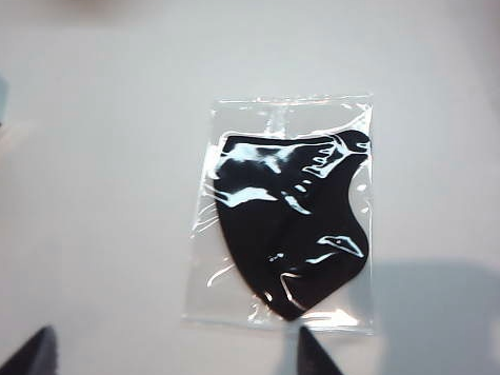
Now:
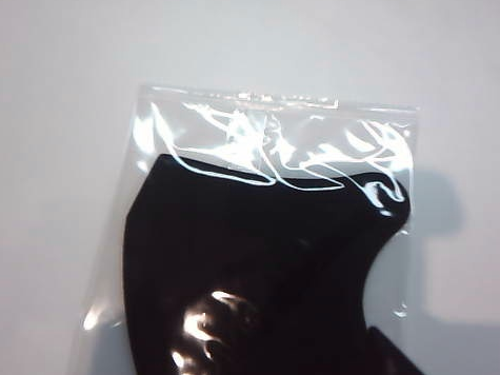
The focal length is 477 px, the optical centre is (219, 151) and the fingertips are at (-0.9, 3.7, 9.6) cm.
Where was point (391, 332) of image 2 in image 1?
[361, 221]
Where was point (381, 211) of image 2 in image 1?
[354, 151]
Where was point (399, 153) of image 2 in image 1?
[363, 118]
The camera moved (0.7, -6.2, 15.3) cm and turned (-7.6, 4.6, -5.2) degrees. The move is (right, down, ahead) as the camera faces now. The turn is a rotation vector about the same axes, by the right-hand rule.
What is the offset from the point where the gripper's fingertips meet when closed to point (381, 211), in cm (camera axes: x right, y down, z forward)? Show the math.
In image 1: (354, 151)
Lens distortion: small
Corrected for the turn = (354, 151) rotated by (7.6, -4.6, 5.2) degrees = (317, 98)
Shift in y = 98 - 211 = -113 px
Pixels from centre = 98 - 151 = -53 px
Depth = (focal length * move down - pixels from centre * move ahead) / shift = (477 * (-6.2) - (-53) * 15.3) / (-113) = (-2957.4 - (-810.9)) / (-113) = -2146.5 / (-113) = 19.0 cm
Right of the camera = (x - centre x) * depth / focal length = (381 - 219) * 19.0 / 477 = 6.5 cm
Down from the camera = (y - centre y) * depth / focal length = (211 - 151) * 19.0 / 477 = 2.4 cm
From the fingertips = (right, down, depth) - fingertips = (6.5, 2.4, 19.0) - (-0.9, 3.7, 9.6) = (7.4, -1.3, 9.4) cm
Between the fingers? no
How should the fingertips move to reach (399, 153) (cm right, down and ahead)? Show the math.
In image 1: (363, 118)
Lens distortion: small
Corrected for the turn = (363, 118) rotated by (7.6, -4.6, 5.2) degrees = (329, 66)
Shift in y = 66 - 153 = -87 px
Pixels from centre = 66 - 151 = -85 px
Depth = (focal length * move down - pixels from centre * move ahead) / shift = (477 * (-6.2) - (-85) * 15.3) / (-87) = (-2957.4 - (-1300.5)) / (-87) = -1656.9 / (-87) = 19.0 cm
Right of the camera = (x - centre x) * depth / focal length = (399 - 219) * 19.0 / 477 = 7.2 cm
Down from the camera = (y - centre y) * depth / focal length = (153 - 151) * 19.0 / 477 = 0.1 cm
From the fingertips = (right, down, depth) - fingertips = (7.2, 0.1, 19.0) - (-0.9, 3.7, 9.6) = (8.1, -3.6, 9.4) cm
Between the fingers? no
